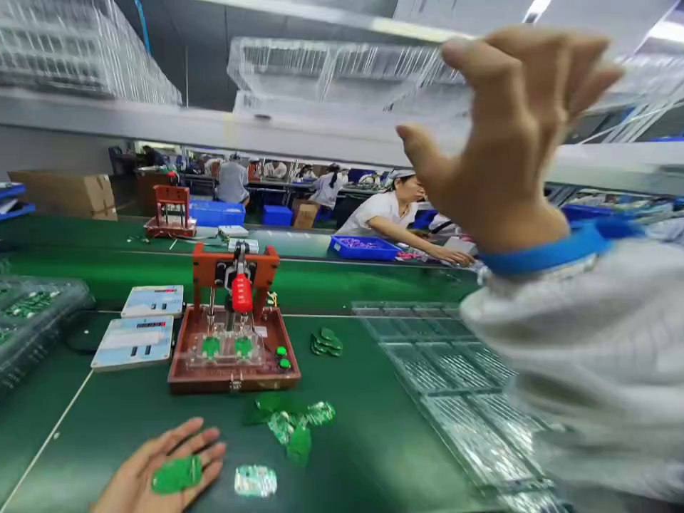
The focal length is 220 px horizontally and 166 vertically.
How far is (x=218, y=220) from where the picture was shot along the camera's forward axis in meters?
1.718

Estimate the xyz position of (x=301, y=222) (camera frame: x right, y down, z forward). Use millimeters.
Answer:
(-628, -721, 3598)

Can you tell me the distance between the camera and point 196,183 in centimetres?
350.5

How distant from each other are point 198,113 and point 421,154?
300 mm

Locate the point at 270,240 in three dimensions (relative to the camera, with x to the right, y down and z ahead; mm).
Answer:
(-351, -110, 1100)

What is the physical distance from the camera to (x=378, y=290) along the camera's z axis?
4.635 ft

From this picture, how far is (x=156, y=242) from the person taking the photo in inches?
36.93

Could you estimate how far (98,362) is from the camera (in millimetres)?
242

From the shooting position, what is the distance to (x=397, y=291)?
1.402 m

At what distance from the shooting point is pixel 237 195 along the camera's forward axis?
10.648 feet

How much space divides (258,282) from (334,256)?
781 mm

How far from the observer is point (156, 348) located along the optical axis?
0.304m

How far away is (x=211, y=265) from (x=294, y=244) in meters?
0.869

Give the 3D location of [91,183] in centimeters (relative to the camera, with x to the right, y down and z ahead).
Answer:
(-210.0, -86.7, 128.5)

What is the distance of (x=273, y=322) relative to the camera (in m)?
0.453
